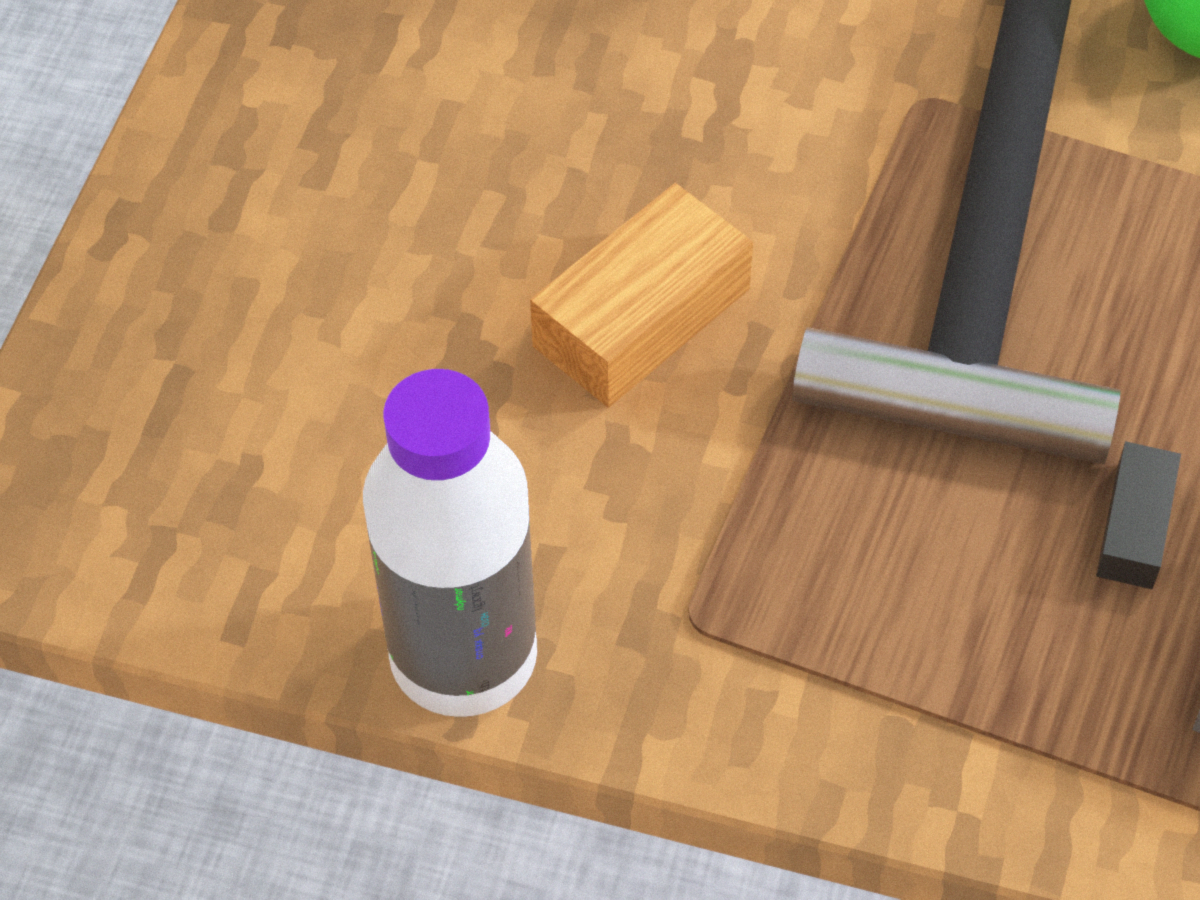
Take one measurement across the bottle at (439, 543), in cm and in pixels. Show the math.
Real size ~ 4.8 cm
Edge pixels: (370, 548), (529, 537)
Size in the image = sqrt((529 - 370)**2 + (548 - 537)**2) = 159 px
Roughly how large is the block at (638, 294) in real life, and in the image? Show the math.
Real size ~ 8.0 cm
Edge pixels: (556, 364), (726, 221)
Size in the image = sqrt((726 - 556)**2 + (364 - 221)**2) = 222 px
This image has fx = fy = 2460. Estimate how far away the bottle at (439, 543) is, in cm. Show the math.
Distance from the camera = focal length * real size / size in the image = 2460 * 4.8 / 159 = 74.3 cm
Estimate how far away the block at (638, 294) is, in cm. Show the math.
Distance from the camera = focal length * real size / size in the image = 2460 * 8.0 / 222 = 88.6 cm
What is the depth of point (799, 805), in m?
0.790
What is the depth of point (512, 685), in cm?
80.4
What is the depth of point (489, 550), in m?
0.727
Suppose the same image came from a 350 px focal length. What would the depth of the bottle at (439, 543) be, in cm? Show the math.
Distance from the camera = focal length * real size / size in the image = 350 * 4.8 / 159 = 10.6 cm
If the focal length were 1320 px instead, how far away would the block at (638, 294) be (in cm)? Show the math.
Distance from the camera = focal length * real size / size in the image = 1320 * 8.0 / 222 = 47.6 cm
